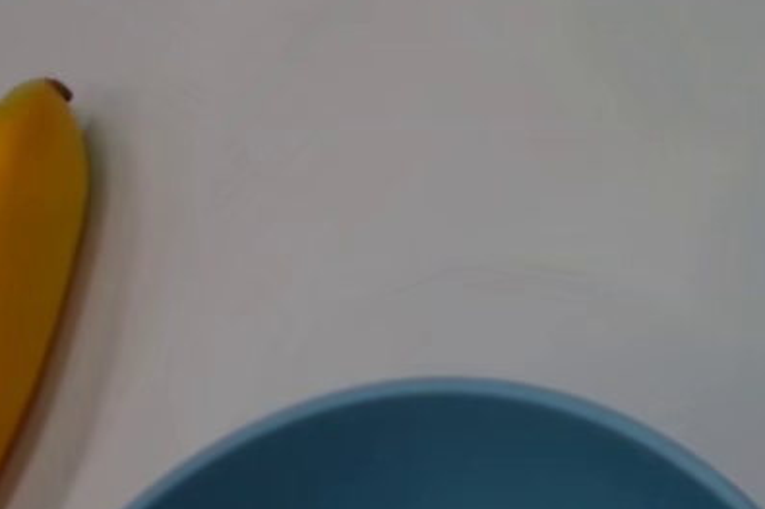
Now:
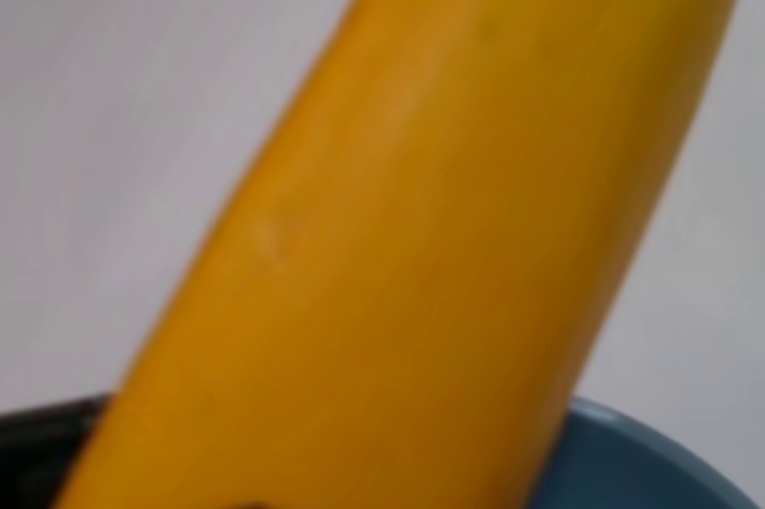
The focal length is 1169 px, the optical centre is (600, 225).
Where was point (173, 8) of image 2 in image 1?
out of view
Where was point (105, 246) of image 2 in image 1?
out of view
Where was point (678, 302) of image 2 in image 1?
out of view
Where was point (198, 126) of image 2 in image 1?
out of view
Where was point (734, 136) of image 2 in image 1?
out of view
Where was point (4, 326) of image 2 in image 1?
out of view
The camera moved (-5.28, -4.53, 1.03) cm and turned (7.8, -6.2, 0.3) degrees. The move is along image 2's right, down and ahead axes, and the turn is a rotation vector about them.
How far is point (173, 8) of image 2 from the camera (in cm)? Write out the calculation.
Match in image 1: out of view, so can't triangulate
Depth by eye ≈ 55.8 cm
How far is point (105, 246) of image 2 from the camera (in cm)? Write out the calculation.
Match in image 1: out of view, so can't triangulate
Depth by eye ≈ 46.1 cm
